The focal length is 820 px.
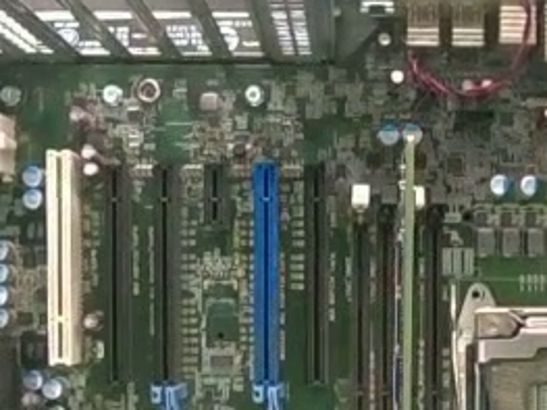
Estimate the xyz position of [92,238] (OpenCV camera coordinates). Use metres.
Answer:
(-0.074, 0.014, 0.349)

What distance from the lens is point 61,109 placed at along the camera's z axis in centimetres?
35.6

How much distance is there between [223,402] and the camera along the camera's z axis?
0.339 m

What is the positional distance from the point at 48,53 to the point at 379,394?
0.624 feet

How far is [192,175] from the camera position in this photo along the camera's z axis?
348 mm

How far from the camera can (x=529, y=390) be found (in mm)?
325

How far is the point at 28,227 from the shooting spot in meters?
0.349

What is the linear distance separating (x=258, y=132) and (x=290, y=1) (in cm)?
8.3

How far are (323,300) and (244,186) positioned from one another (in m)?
0.058

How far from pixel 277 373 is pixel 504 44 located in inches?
6.21

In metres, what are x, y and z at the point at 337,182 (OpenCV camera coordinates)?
(0.027, -0.009, 0.343)

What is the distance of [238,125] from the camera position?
350 millimetres

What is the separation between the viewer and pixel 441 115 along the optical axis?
343 mm

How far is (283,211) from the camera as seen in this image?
0.344 m

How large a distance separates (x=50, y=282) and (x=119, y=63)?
0.095 m

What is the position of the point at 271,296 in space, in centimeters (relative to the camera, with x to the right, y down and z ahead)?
(0.0, 3.7, 33.4)

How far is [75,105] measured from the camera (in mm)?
356

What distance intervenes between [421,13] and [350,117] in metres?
0.050
